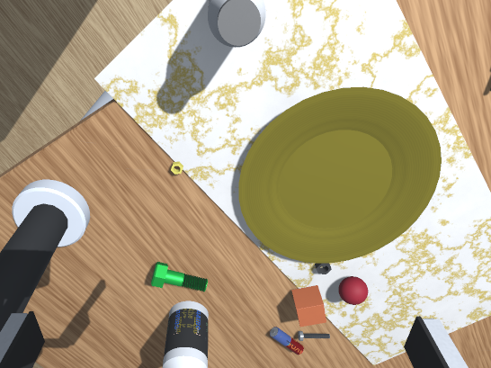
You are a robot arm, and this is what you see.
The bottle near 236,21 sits 235 mm from the gripper's fingertips.
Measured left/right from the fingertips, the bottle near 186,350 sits 46 mm to the left.
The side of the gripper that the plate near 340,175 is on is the right.
